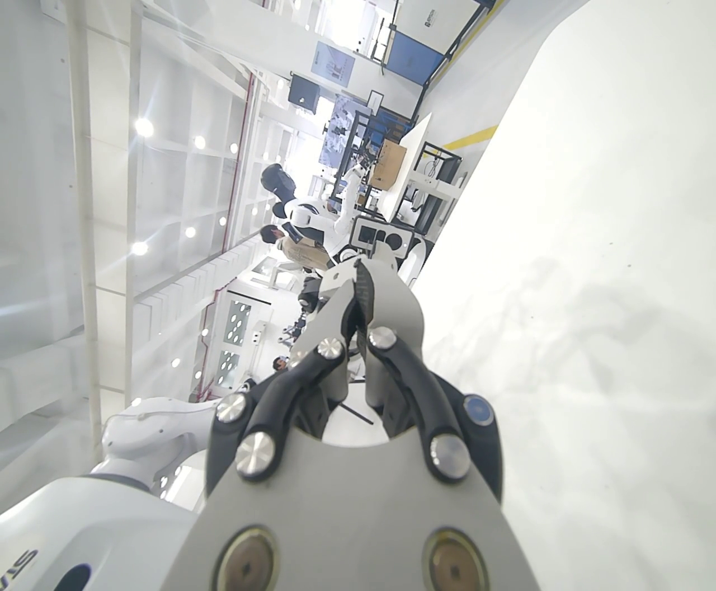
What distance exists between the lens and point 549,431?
21.9 cm

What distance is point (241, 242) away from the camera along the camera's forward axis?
611.4 centimetres

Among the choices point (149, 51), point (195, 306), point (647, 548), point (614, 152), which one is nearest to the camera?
point (647, 548)

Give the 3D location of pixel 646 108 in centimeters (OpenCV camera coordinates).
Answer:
(25.9, -15.9, 22.8)

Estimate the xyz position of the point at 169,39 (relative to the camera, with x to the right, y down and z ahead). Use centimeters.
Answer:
(-269.2, -339.7, 345.2)

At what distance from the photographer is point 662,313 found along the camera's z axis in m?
0.175

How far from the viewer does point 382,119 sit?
4.737 metres

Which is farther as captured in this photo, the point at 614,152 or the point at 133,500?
the point at 133,500

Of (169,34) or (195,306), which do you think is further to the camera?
(195,306)

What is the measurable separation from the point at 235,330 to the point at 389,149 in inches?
212.44

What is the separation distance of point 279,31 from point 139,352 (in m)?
5.664

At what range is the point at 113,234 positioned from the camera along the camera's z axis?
11.111 feet

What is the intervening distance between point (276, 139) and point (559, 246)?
20.988 feet

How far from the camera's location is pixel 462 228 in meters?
0.486

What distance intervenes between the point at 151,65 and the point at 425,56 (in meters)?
3.925

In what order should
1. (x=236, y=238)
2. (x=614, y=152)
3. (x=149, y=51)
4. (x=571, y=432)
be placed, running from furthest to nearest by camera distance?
(x=236, y=238) > (x=149, y=51) > (x=614, y=152) > (x=571, y=432)

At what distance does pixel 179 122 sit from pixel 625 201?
216.78 inches

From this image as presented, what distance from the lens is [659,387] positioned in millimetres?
164

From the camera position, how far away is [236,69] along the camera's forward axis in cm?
464.7

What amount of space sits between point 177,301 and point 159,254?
2.887ft

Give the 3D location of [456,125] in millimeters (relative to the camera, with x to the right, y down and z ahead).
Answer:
(965, -1606, 2557)

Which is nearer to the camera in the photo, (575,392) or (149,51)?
(575,392)

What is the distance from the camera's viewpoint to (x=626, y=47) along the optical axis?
0.878ft
